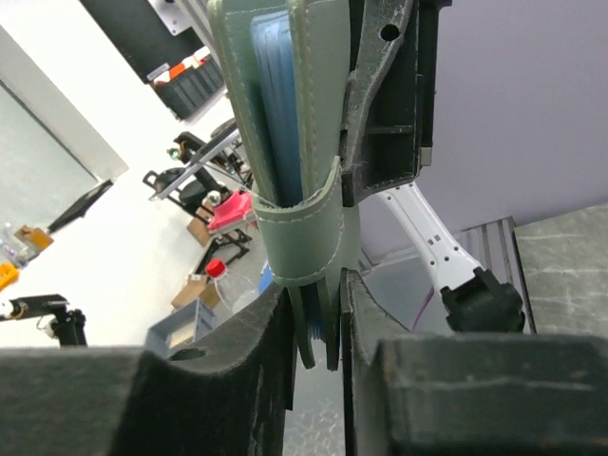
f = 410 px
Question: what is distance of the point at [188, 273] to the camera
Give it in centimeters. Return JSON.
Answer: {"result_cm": 328.1}

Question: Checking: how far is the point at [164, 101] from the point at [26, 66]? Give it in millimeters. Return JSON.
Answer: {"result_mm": 1102}

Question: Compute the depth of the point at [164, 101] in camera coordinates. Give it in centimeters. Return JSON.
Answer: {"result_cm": 377.6}

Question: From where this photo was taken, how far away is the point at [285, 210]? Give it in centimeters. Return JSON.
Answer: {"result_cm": 10.3}

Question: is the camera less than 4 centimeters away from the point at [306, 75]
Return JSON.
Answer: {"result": false}

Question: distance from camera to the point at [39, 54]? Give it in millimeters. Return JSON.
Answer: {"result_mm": 2883}

